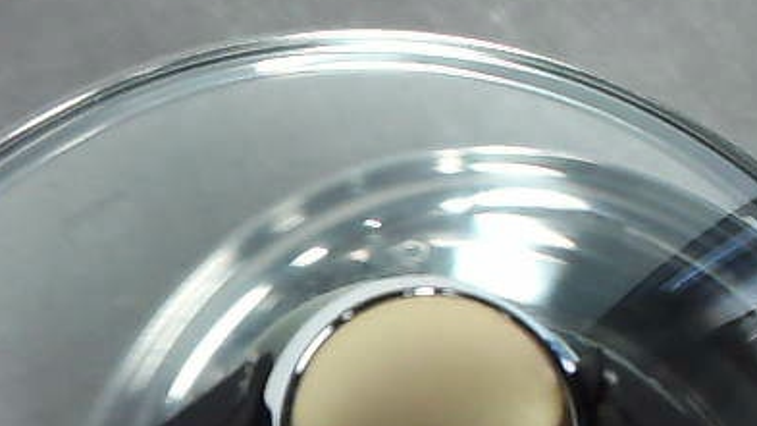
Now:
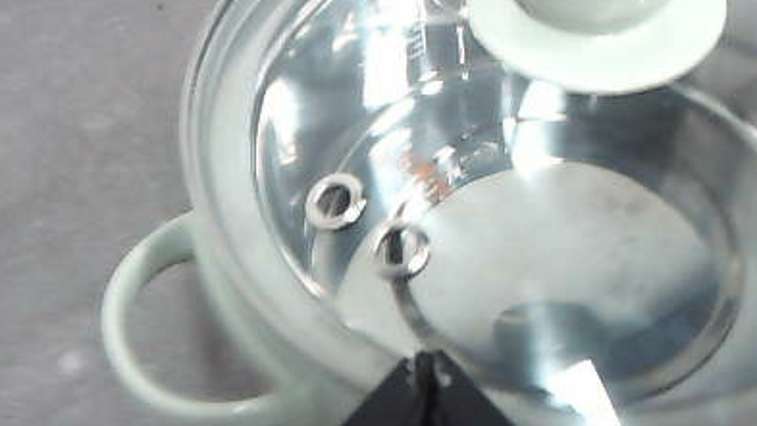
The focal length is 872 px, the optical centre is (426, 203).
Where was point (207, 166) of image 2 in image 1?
out of view
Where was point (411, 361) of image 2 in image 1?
on the gripper
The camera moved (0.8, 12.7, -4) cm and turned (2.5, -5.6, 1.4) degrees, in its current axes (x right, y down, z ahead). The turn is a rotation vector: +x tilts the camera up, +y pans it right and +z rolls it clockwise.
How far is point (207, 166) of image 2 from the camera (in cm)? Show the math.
Match in image 1: out of view, so can't triangulate
Depth ≈ 25.7 cm
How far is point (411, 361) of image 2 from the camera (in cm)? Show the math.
Match in image 1: it moves with the camera, so can't triangulate
Depth ≈ 12.7 cm
